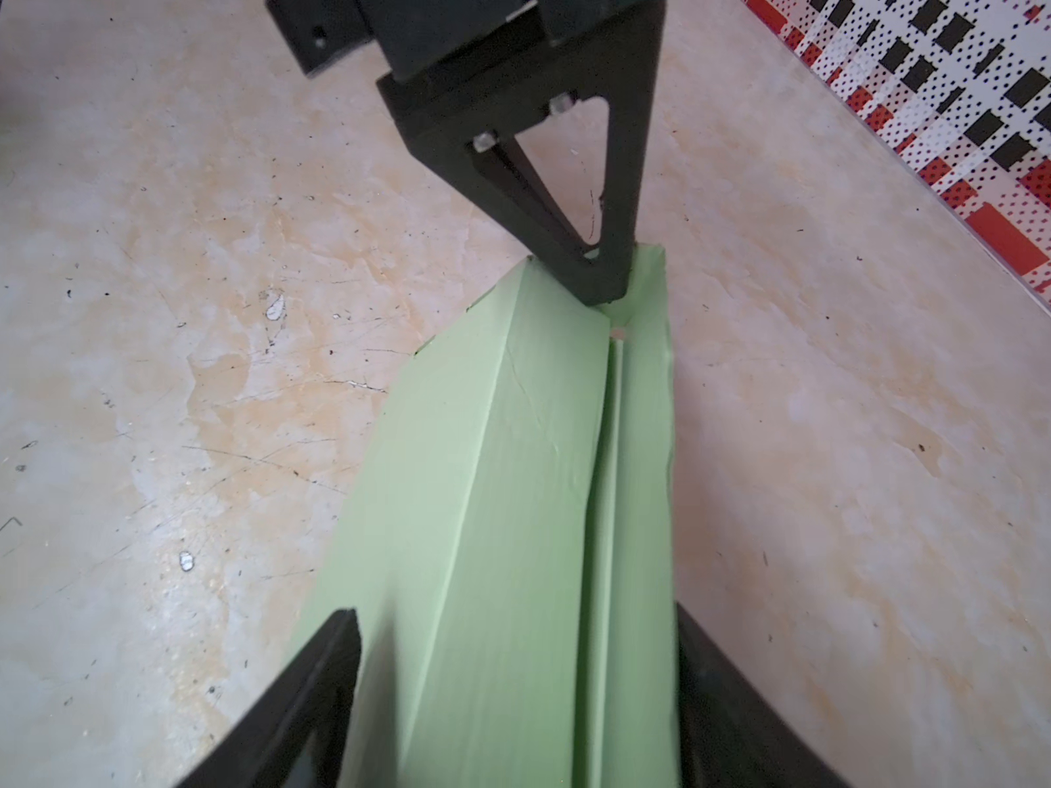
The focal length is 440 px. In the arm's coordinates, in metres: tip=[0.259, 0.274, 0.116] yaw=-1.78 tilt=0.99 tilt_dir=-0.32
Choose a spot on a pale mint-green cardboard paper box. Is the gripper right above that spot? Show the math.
Pale mint-green cardboard paper box: pixel (508, 512)
Spot straight below the gripper: (493, 636)
Offset right in the image ≈ 0.002 m
Offset up in the image ≈ 0.023 m
Image right, in the arm's axes = (cos(yaw), sin(yaw)) = (cos(-1.78), sin(-1.78)) = (-0.208, -0.978)
Image up, in the arm's axes = (-sin(yaw), cos(yaw)) = (0.978, -0.208)
Move = offset right × image right + offset up × image up = 0.002 × (-0.208, -0.978) + 0.023 × (0.978, -0.208) = (0.022, -0.007) m
New position = tip + move = (0.259, 0.274) + (0.022, -0.007) = (0.281, 0.267) m
Length of the move = √(0.022² + (-0.007)²) = 0.023 m
Lined up (within 0.02 m)? 0.023 ≥ 0.02, so no
